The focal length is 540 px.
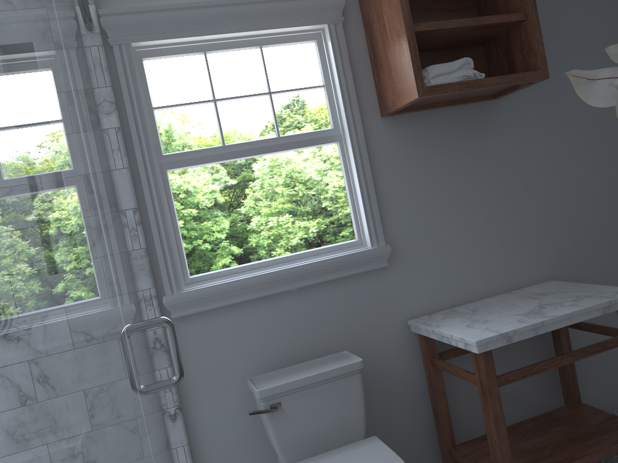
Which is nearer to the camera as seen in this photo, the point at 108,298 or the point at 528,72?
the point at 108,298

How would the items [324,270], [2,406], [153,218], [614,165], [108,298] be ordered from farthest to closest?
1. [614,165]
2. [324,270]
3. [153,218]
4. [2,406]
5. [108,298]

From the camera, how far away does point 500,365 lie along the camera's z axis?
2.63 meters

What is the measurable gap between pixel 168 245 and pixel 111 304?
3.24ft

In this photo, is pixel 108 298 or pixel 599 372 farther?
pixel 599 372

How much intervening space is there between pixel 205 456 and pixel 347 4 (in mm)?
2066

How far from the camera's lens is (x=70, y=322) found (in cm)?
151

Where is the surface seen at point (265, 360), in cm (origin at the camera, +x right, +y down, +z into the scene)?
(-19, 55, 229)

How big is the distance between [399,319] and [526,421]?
0.79 metres

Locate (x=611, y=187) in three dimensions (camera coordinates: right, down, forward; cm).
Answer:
(161, -24, 285)

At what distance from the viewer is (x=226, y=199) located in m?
14.6

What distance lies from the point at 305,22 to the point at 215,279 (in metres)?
1.18

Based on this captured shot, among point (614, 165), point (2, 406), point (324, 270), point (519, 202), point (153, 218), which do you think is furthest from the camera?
point (614, 165)

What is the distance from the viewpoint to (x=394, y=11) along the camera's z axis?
2.17m

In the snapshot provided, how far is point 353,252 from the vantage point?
2369 millimetres

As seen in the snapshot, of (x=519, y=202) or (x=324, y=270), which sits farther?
(x=519, y=202)

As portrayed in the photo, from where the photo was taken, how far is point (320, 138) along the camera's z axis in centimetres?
242

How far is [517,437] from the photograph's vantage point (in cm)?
241

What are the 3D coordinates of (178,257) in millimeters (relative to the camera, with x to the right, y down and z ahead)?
(-542, 109, 2221)

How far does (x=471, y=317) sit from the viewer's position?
7.56ft

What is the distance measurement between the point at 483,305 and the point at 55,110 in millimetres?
1919

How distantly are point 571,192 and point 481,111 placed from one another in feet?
2.15

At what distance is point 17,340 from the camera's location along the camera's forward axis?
1.84m
